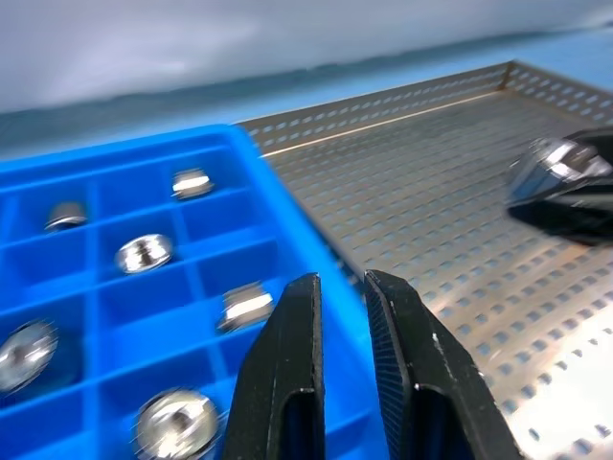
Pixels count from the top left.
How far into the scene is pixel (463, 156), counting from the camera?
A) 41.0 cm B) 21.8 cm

A

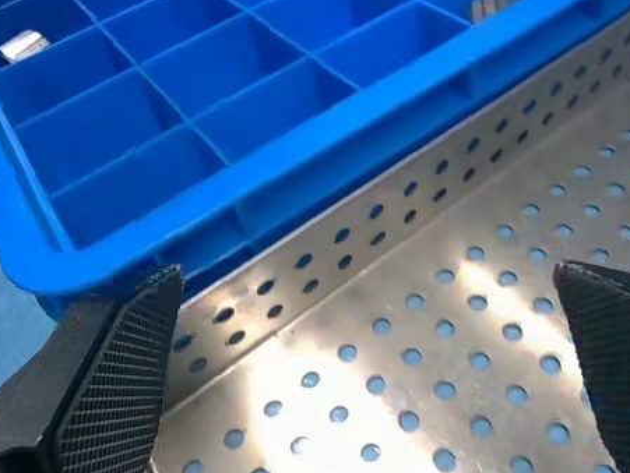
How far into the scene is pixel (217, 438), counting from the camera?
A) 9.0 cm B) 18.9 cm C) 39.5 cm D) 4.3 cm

B

